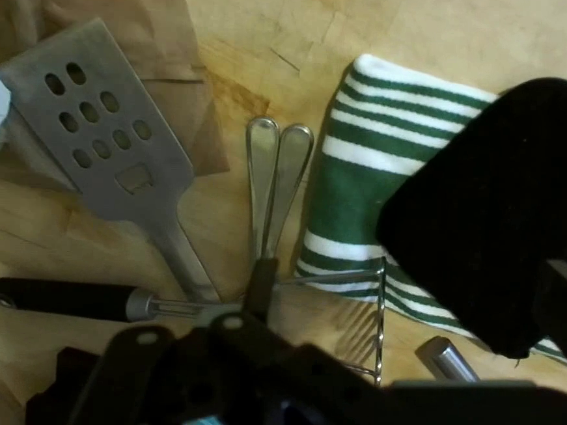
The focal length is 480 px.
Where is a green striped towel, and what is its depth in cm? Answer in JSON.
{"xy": [400, 111], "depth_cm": 30.3}
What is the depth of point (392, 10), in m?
0.301
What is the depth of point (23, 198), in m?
0.363
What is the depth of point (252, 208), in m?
0.352
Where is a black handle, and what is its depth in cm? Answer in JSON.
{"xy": [81, 300], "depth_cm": 36.1}
